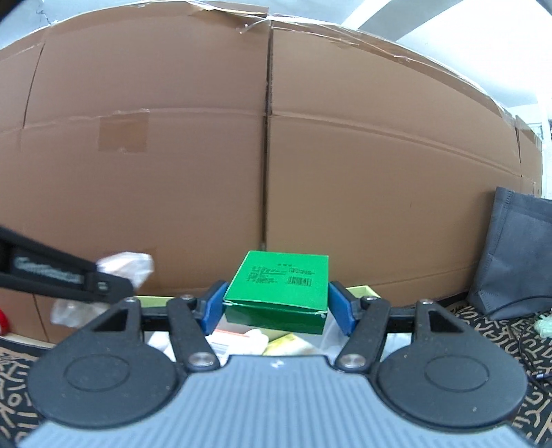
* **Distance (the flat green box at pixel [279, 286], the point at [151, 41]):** 31.7cm
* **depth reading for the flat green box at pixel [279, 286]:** 12.2cm
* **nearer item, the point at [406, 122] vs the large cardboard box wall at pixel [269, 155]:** the large cardboard box wall at pixel [269, 155]
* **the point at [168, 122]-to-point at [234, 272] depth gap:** 5.0cm
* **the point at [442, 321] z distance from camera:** 7.5cm
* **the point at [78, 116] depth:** 21.5cm
